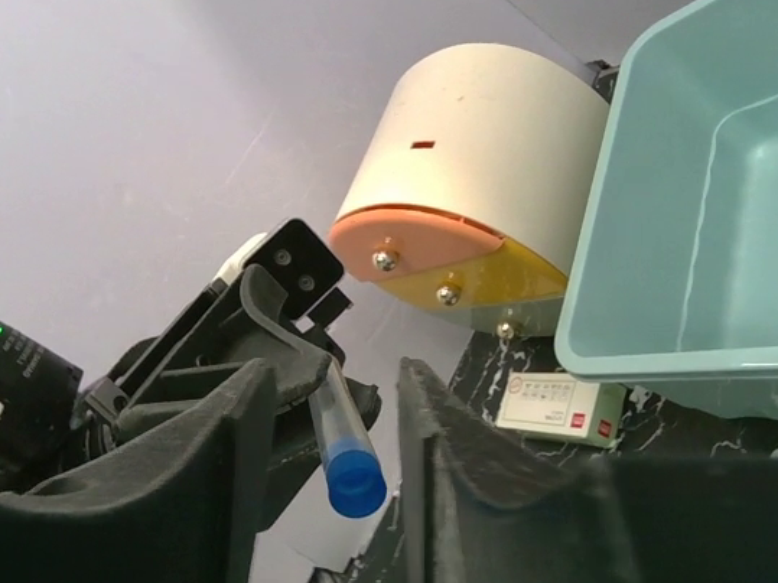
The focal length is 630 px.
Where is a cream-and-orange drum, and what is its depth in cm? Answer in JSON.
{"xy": [455, 231], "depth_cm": 46.6}
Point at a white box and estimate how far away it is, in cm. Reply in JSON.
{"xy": [560, 409], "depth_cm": 53.5}
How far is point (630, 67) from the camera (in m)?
0.479
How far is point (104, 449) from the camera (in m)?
0.274
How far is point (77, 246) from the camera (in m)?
0.636
